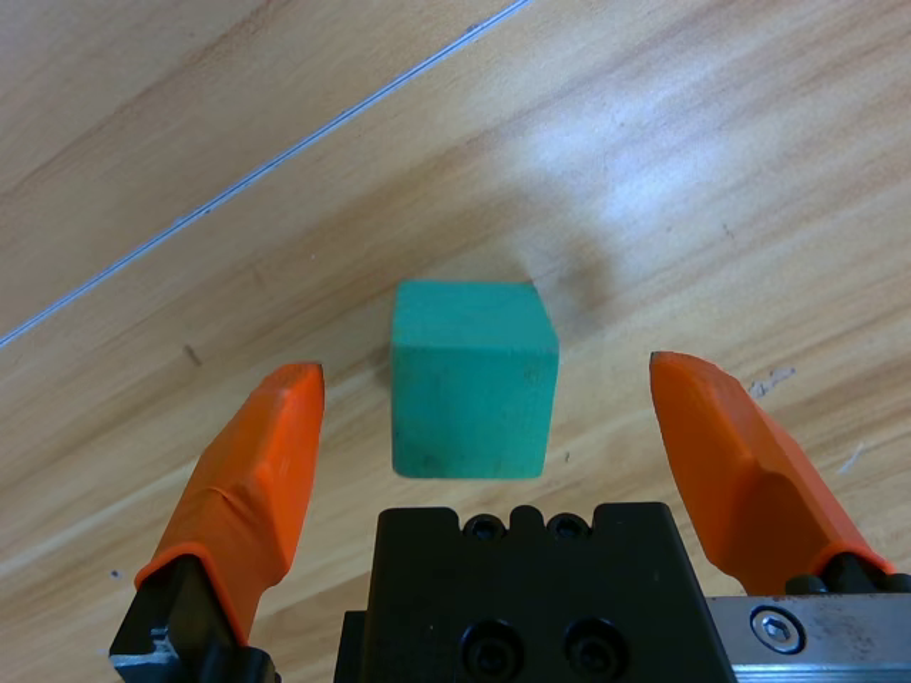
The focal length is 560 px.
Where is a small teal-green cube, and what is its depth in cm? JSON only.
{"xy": [476, 345], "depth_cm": 13.1}
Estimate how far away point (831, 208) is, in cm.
15.8
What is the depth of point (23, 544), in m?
0.21
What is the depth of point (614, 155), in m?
0.15
